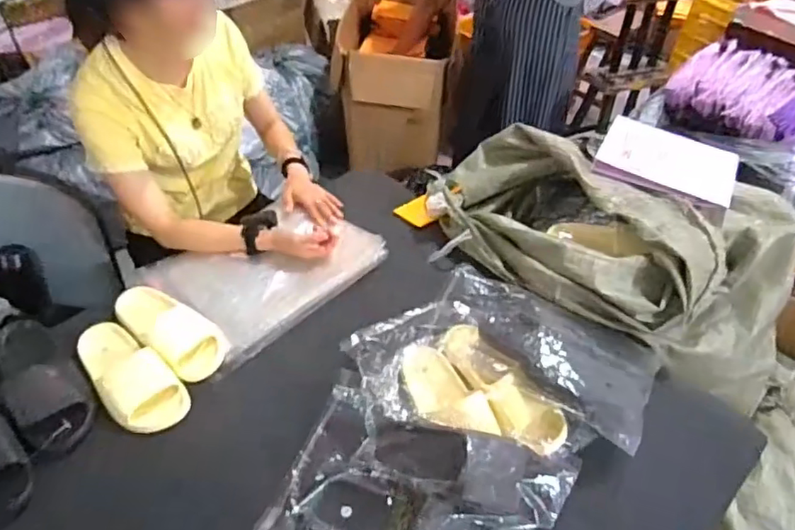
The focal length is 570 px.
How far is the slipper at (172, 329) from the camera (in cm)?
96.3
